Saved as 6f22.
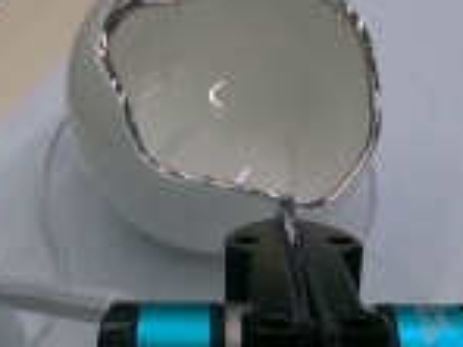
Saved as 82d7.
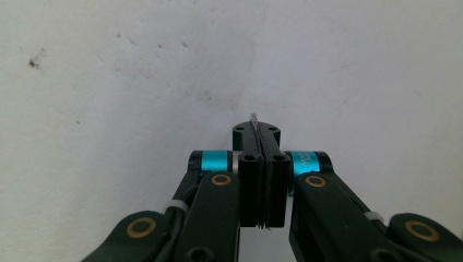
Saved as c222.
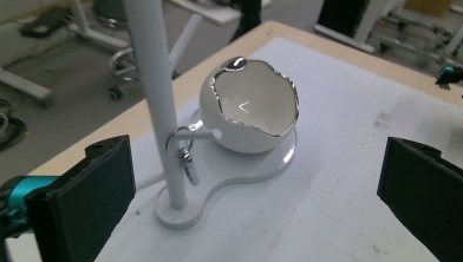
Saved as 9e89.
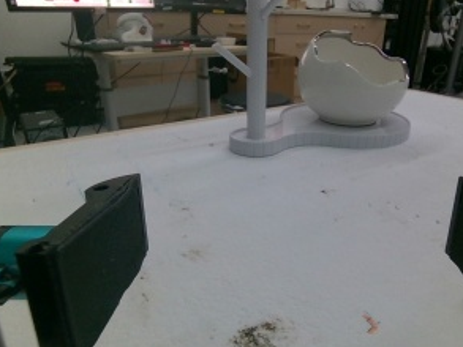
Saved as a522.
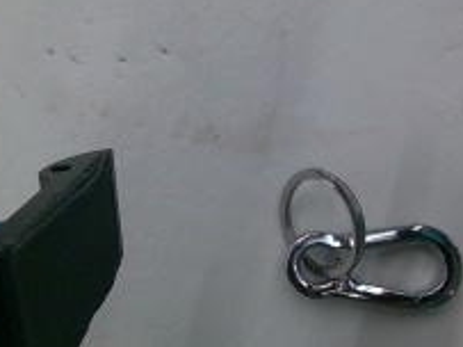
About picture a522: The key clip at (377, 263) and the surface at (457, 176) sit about 35 millimetres from each other.
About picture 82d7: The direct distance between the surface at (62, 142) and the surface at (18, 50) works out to 59 millimetres.
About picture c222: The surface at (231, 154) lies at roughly 358 millimetres from the camera.
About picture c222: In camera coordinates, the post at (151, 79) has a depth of 170 millimetres.
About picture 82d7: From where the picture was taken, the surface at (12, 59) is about 135 millimetres away.
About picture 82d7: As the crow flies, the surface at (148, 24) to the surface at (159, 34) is 9 millimetres.
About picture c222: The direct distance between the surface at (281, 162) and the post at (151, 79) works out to 235 millimetres.
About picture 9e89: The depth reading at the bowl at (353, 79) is 363 millimetres.
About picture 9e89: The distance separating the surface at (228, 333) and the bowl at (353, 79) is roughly 302 millimetres.
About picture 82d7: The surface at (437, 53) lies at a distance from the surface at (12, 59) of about 241 millimetres.
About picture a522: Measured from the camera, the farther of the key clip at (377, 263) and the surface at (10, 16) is the surface at (10, 16).
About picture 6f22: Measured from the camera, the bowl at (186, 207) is 256 millimetres away.
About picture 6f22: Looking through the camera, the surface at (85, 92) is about 259 millimetres away.
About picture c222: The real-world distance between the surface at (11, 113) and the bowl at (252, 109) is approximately 1403 millimetres.
